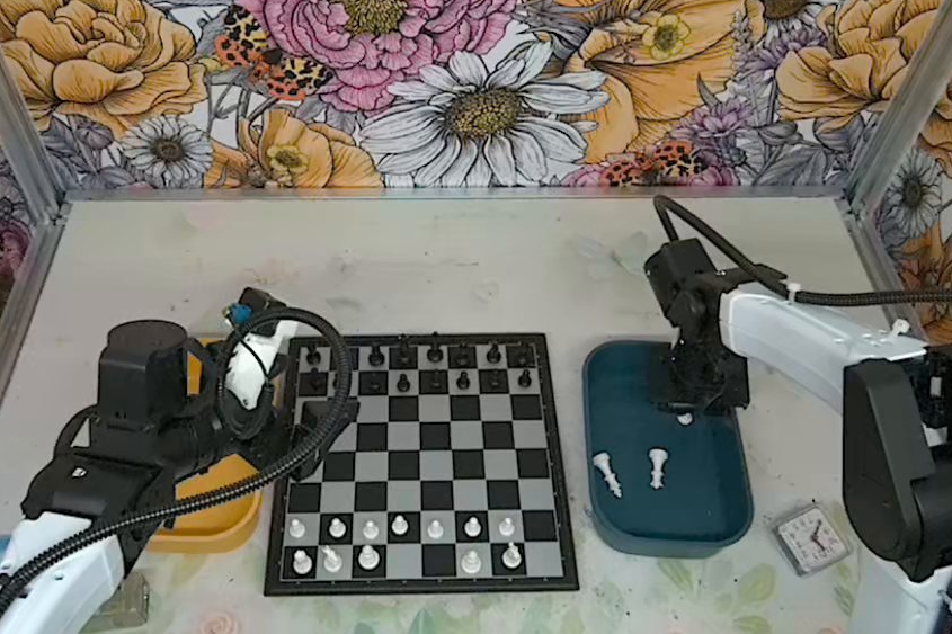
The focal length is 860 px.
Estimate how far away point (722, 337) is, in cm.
73.8
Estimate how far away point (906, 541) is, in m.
0.527
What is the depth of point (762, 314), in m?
0.684
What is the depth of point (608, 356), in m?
0.994
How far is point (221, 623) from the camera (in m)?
0.855
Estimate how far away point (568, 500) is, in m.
0.928
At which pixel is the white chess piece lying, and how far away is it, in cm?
(601, 456), 95.3 cm
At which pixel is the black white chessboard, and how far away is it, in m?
(444, 476), 0.937 m
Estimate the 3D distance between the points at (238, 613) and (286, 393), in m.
0.248
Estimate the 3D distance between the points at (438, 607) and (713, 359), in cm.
36.8
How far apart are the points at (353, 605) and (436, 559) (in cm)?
9.6
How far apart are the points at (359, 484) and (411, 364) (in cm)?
16.6
